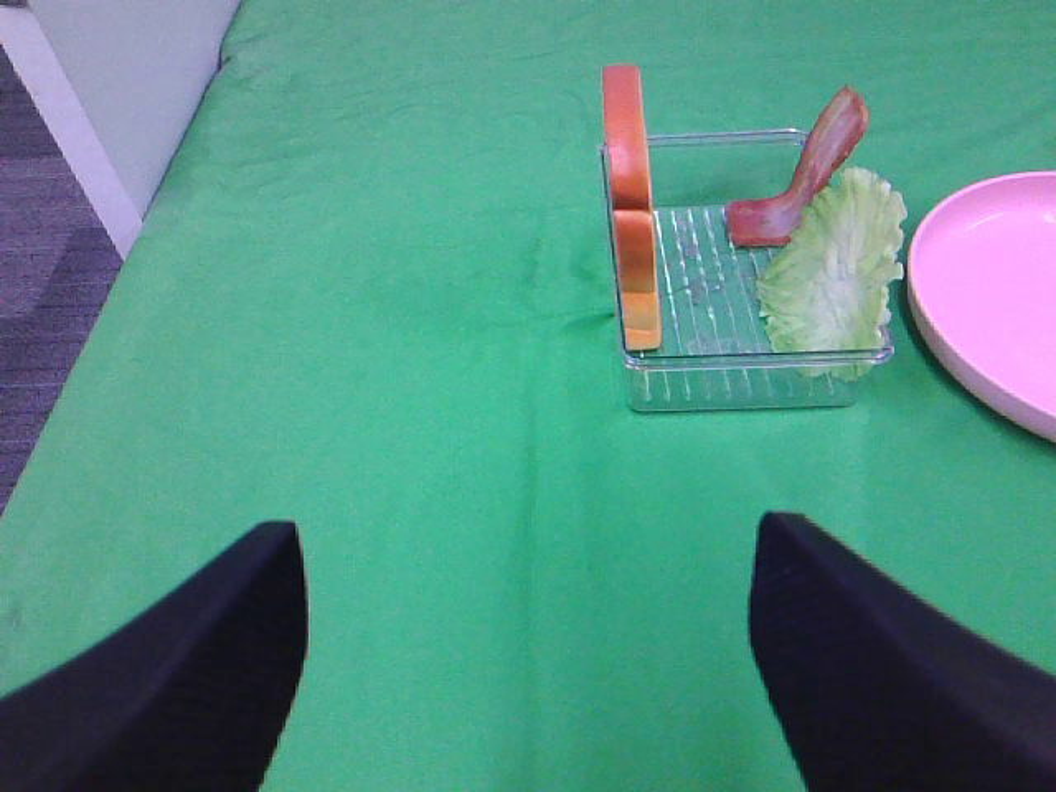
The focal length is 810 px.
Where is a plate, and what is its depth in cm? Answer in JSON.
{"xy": [984, 246], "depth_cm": 49.9}
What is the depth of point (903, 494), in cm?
40.4
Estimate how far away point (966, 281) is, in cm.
48.3
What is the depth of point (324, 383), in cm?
46.5
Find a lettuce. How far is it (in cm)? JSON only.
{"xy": [822, 287], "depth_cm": 46.8}
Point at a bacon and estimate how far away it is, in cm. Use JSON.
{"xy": [764, 221], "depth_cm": 53.2}
